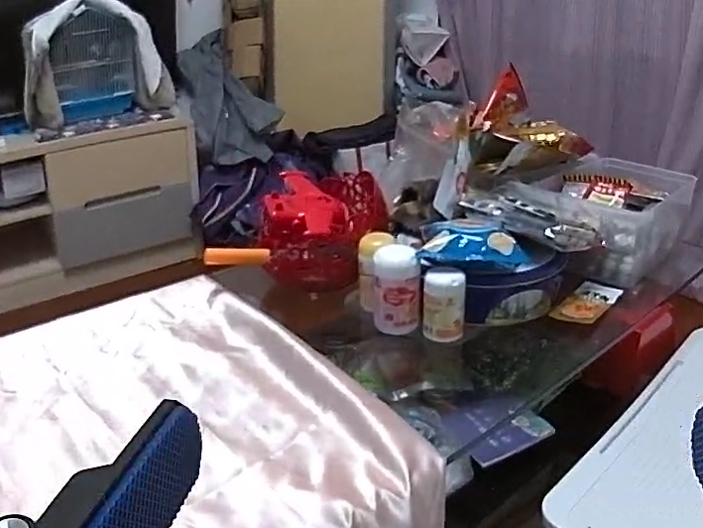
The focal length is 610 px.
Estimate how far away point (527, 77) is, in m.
2.146
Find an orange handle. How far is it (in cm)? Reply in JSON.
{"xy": [213, 253], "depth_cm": 79.2}
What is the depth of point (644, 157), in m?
1.892
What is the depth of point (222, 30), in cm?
215.1
